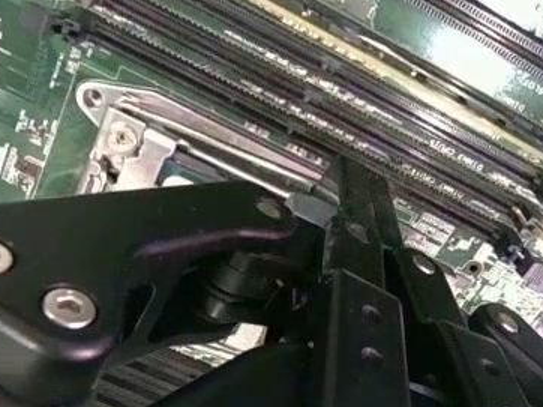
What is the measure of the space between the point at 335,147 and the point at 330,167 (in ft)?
0.074

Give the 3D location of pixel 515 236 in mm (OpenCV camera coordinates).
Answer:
(73, 10, 173)

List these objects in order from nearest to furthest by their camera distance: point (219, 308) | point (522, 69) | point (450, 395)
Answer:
point (450, 395) → point (219, 308) → point (522, 69)

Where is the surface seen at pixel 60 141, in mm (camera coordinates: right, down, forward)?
(-63, -18, 183)

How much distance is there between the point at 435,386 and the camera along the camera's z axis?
0.305 ft

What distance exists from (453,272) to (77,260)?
0.454 ft

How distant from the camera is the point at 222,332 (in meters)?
0.109

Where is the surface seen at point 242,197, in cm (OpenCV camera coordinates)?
(-0.5, -0.1, 11.0)

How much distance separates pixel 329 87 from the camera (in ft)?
0.547

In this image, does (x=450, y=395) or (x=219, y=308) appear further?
(x=219, y=308)

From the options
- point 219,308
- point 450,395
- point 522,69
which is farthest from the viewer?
point 522,69

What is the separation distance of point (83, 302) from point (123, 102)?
0.110 m

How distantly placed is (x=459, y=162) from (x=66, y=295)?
0.429ft

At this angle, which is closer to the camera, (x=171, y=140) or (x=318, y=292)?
(x=318, y=292)

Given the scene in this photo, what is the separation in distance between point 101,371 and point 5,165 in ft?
0.442

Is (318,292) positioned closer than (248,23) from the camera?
Yes

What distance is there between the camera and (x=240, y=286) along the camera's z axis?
107 mm

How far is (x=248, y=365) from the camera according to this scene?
0.266ft

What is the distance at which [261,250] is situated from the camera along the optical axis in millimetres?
106

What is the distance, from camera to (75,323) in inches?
2.74

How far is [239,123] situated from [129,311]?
0.298 ft

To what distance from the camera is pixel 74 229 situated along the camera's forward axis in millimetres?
84

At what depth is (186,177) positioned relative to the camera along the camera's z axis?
17.7 centimetres
